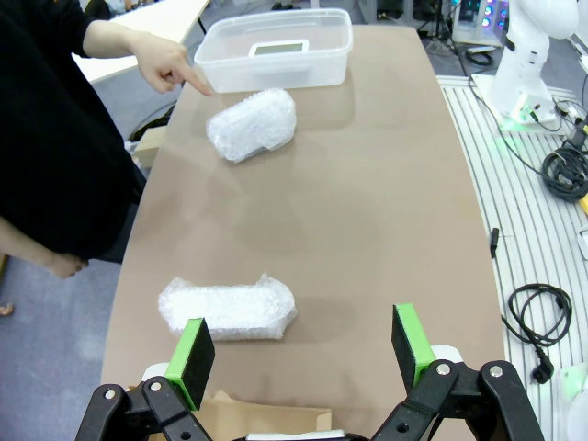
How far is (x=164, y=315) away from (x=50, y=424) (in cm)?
170.5

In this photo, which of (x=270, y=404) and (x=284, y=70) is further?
(x=284, y=70)

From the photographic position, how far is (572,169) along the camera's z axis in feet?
2.001

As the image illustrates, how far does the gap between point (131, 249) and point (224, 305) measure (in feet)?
0.838

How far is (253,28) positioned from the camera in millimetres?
715

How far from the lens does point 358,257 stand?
47.7 centimetres

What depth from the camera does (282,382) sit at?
0.403 metres

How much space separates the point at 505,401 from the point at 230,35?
86.1cm

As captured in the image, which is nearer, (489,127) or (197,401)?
(197,401)

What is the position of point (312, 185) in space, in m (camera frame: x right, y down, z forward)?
(0.025, -0.067, 0.548)

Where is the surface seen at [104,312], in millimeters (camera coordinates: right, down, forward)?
(-998, 448, 1486)

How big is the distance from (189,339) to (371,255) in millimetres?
382

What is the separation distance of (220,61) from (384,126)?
1.130 ft

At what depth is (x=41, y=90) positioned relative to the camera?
42.2 centimetres

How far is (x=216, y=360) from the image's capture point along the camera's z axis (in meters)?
0.426

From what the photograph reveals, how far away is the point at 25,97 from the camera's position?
15.46 inches

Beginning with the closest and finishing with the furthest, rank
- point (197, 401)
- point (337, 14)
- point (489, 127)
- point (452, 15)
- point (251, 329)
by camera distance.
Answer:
point (197, 401)
point (251, 329)
point (337, 14)
point (489, 127)
point (452, 15)

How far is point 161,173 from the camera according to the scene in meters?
0.608

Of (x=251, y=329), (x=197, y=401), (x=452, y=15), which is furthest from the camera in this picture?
(x=452, y=15)

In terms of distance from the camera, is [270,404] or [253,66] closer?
[270,404]

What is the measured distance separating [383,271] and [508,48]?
648mm

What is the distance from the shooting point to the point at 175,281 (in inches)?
16.38

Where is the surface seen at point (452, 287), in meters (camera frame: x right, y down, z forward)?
(0.220, 0.087, 0.436)
